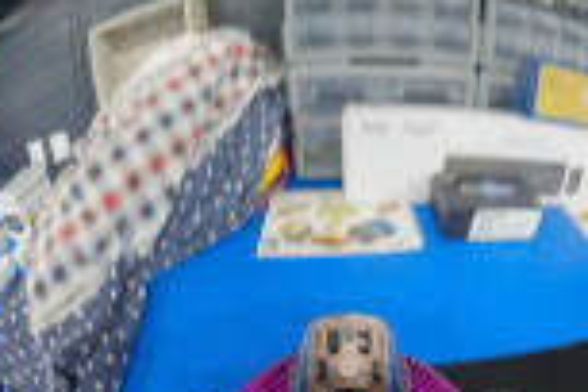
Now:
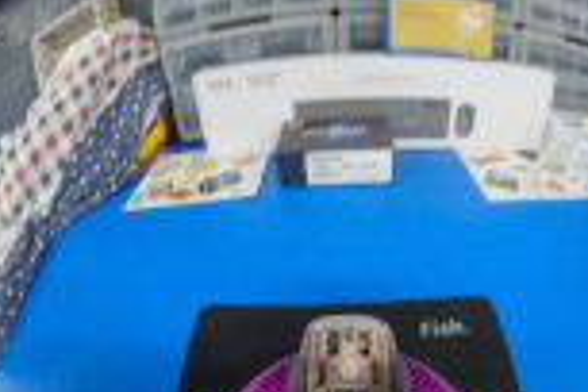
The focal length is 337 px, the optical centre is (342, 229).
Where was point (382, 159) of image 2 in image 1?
[532, 219]
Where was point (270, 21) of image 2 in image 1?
[417, 66]
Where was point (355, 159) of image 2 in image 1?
[513, 218]
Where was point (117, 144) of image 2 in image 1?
[243, 176]
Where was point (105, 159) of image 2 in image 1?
[228, 193]
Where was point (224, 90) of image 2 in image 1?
[378, 134]
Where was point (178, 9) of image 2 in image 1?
[317, 32]
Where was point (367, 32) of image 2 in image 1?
[503, 93]
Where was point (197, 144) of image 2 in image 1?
[321, 183]
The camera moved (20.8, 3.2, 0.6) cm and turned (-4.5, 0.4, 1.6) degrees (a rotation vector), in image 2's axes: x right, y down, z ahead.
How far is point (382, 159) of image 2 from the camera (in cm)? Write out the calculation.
In image 1: (532, 219)
Lens distortion: too large to triangulate
Depth ≈ 40.2 cm
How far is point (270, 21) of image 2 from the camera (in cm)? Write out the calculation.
In image 1: (417, 66)
Lens distortion: too large to triangulate
Depth ≈ 42.4 cm
